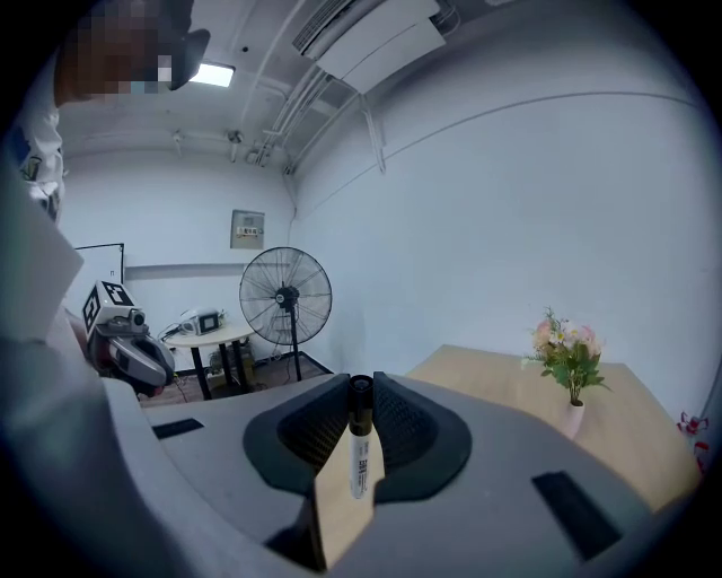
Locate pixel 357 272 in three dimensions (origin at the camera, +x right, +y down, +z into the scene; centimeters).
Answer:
(-5.0, -14.2, 150.2)

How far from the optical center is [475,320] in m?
0.818

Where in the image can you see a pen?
[358, 449]

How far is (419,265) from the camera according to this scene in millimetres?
1064

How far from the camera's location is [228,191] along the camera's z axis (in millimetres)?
1844

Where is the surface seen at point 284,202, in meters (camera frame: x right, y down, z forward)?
(-1.249, -1.381, 2.428)

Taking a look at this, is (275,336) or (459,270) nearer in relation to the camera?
(459,270)

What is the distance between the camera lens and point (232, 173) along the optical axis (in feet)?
6.047

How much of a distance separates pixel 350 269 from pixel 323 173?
1.371 m

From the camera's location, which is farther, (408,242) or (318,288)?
(318,288)

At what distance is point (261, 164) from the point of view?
2.090 m

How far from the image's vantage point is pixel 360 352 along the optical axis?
5.011 ft

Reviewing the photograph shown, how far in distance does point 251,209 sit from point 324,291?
1920mm

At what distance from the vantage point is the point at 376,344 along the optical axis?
1372 mm

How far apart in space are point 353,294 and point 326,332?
697 millimetres

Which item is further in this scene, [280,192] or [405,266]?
[280,192]

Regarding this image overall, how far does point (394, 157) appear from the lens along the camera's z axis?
44.61 inches

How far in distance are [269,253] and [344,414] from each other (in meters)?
1.426
